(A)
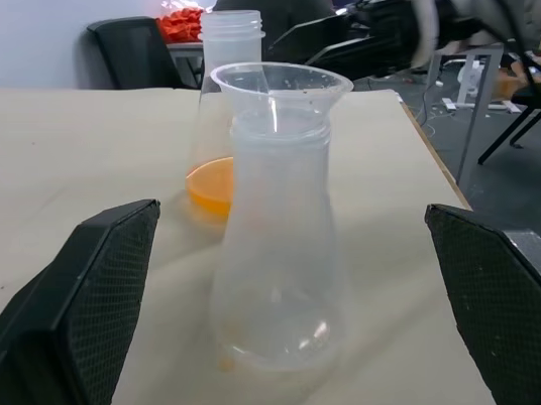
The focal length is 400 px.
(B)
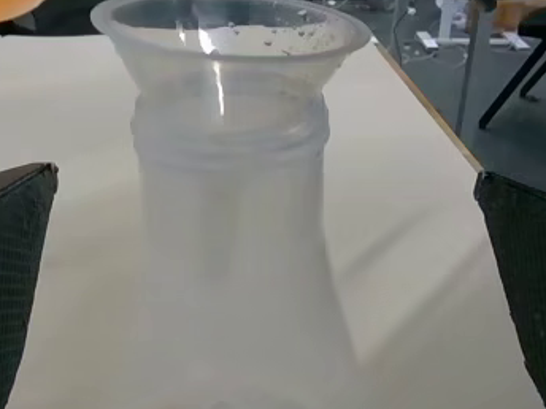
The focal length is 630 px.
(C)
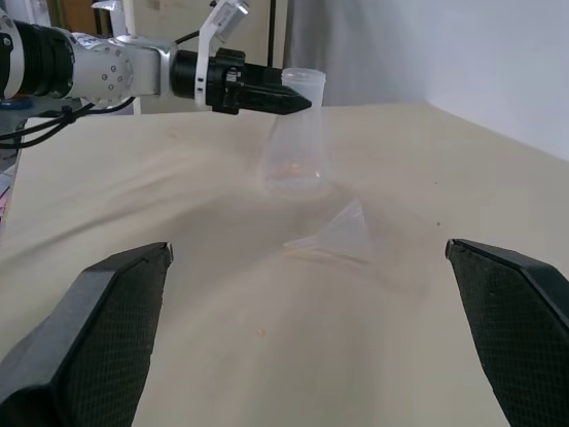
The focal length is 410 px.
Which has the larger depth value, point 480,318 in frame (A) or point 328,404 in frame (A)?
Point 328,404 in frame (A).
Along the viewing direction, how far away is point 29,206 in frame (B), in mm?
86 millimetres.
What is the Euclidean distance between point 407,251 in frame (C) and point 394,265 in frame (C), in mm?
29 millimetres.
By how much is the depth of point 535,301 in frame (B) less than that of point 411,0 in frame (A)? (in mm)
166 millimetres.
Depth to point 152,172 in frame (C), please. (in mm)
485 millimetres.
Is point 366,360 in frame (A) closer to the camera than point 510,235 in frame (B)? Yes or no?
No.
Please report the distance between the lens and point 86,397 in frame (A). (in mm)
63 millimetres.
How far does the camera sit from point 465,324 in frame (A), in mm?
83 millimetres.
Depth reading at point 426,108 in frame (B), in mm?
455 millimetres.
